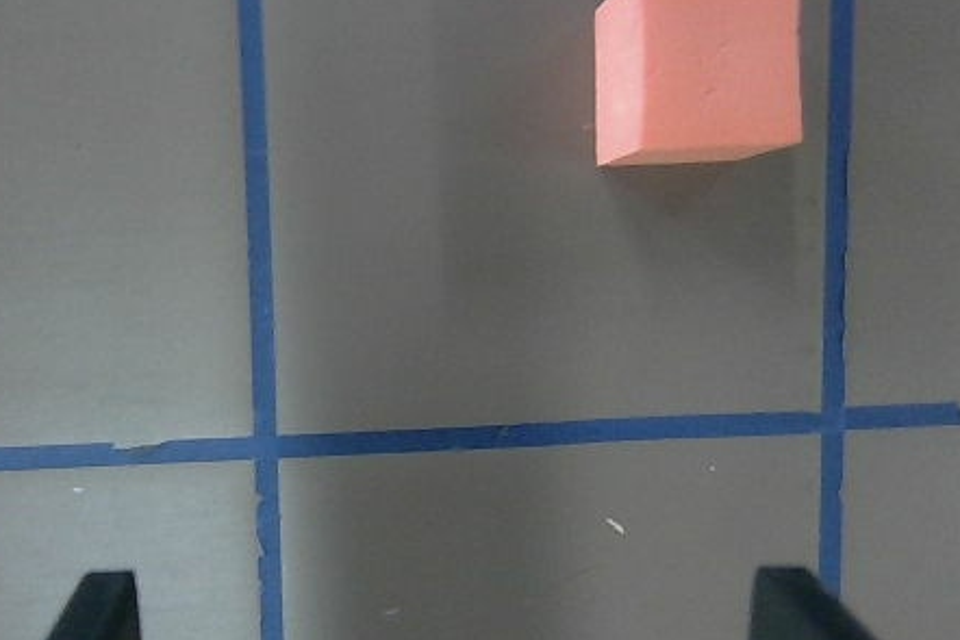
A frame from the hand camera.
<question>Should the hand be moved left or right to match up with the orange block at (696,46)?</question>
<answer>Right.</answer>
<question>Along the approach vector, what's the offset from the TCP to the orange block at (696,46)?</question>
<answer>Approximately 22.5 cm.</answer>
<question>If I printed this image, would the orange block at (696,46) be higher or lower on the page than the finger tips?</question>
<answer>Higher.</answer>
